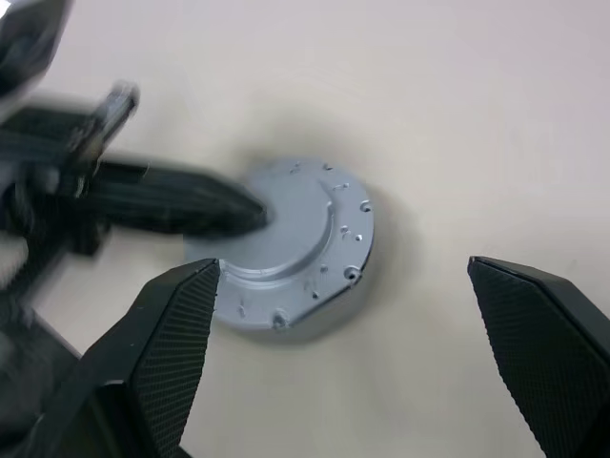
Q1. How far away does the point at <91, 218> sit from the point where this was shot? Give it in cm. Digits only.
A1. 14.9

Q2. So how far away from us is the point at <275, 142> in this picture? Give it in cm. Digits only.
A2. 23.5

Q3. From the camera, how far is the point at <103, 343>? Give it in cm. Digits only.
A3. 6.1

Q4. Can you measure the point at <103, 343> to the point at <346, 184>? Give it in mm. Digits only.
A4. 132

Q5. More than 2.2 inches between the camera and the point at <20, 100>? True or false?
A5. true

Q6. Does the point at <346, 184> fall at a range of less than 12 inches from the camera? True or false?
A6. true

